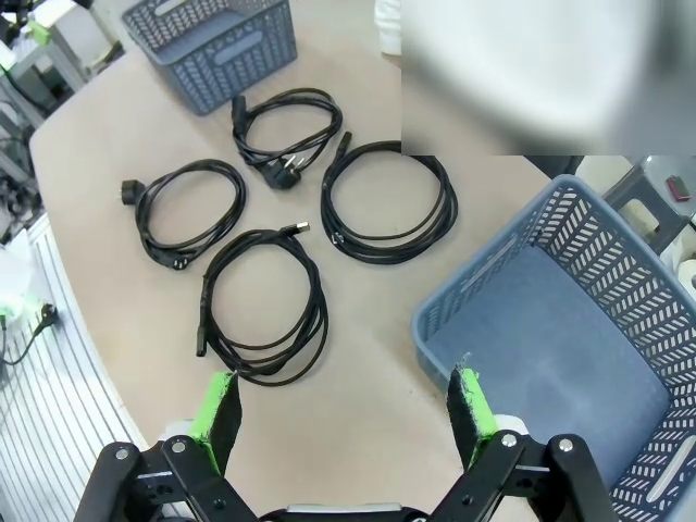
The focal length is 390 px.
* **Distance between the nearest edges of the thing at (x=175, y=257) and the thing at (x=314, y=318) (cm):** 1.5
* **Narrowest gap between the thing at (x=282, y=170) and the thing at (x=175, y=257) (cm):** 1.8
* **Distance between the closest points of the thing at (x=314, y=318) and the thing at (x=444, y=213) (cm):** 1.7
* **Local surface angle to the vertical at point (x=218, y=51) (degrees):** 3
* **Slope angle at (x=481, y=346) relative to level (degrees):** 1
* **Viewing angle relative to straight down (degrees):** 23
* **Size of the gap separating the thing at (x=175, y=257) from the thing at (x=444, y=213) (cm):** 10.0
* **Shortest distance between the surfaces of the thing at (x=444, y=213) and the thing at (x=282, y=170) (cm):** 0.9
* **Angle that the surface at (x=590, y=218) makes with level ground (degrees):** 88
